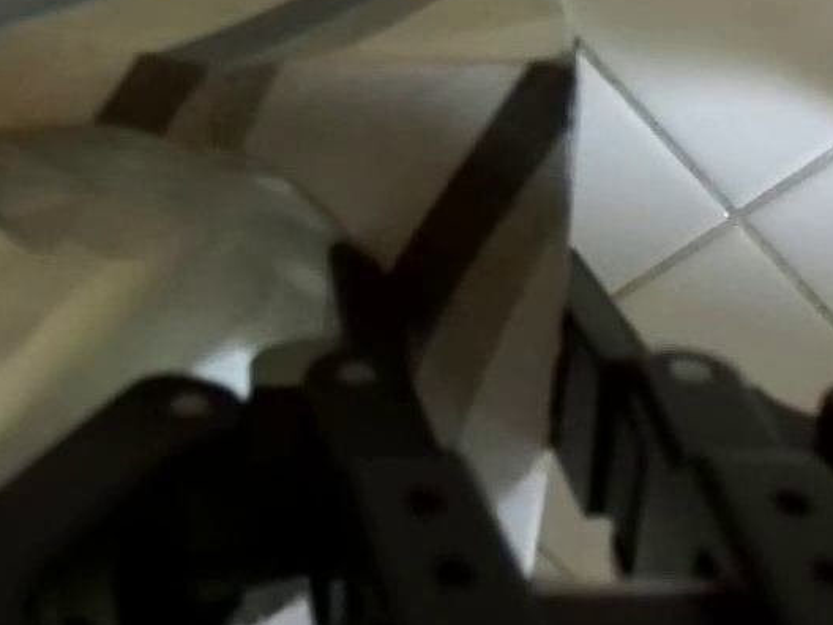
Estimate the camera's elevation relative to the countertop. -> About 11.4 inches.
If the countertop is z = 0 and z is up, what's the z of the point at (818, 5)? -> About 0.0 inches.
